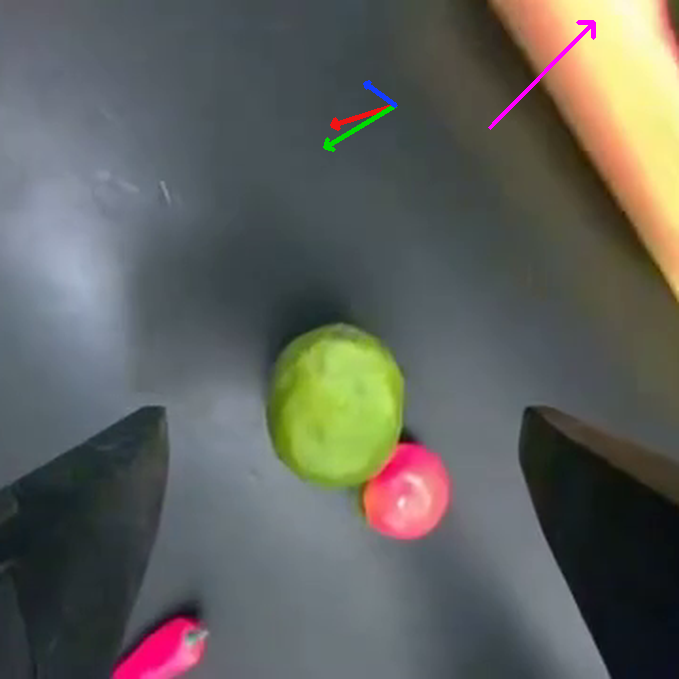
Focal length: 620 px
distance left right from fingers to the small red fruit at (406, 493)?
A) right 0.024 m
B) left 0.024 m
A)
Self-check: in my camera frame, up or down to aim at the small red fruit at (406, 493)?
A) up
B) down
B)
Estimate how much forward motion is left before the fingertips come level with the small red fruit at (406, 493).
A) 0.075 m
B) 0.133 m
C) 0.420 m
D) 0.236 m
A)
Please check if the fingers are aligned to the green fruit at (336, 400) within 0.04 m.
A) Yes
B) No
A)
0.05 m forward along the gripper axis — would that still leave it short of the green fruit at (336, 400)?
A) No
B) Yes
B)
